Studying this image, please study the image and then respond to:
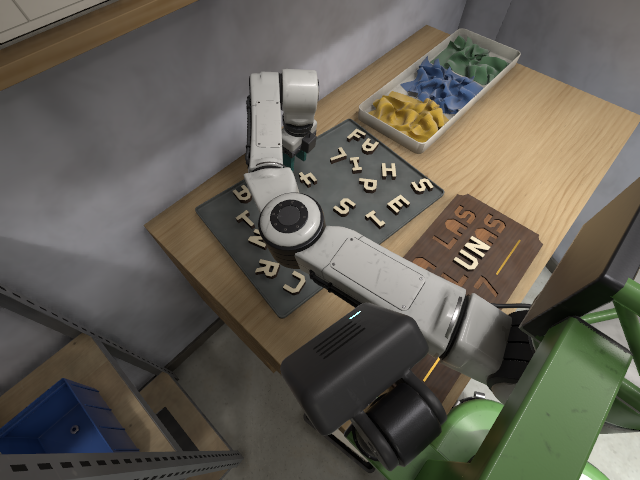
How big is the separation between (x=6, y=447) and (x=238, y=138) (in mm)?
839

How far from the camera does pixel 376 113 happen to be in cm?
106.0

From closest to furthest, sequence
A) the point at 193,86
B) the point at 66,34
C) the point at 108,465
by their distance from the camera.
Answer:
1. the point at 66,34
2. the point at 108,465
3. the point at 193,86

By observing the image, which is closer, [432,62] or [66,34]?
[66,34]

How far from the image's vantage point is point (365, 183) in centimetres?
92.1

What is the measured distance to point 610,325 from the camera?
283 mm

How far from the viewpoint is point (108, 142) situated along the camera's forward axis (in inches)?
27.09

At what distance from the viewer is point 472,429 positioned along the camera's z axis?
1.11 m

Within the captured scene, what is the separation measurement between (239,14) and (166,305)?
890mm

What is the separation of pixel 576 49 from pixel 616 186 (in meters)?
0.51

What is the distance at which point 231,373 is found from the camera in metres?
1.45

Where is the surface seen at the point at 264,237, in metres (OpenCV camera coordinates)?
(-0.080, -0.004, 0.498)

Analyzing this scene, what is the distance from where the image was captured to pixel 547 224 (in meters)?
0.87

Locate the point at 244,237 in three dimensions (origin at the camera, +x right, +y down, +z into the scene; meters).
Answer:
(-0.186, -0.006, 0.854)

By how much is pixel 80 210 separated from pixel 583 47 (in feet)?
5.32

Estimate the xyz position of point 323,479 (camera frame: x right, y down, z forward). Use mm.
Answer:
(13, 872, 1262)

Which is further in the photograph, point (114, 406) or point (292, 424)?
point (292, 424)

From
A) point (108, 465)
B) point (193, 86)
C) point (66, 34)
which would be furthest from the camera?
point (193, 86)

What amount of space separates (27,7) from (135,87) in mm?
340

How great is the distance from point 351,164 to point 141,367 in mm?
1019

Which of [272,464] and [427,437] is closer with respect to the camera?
[427,437]

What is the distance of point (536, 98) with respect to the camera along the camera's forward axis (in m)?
1.12

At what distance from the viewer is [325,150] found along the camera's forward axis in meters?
1.00
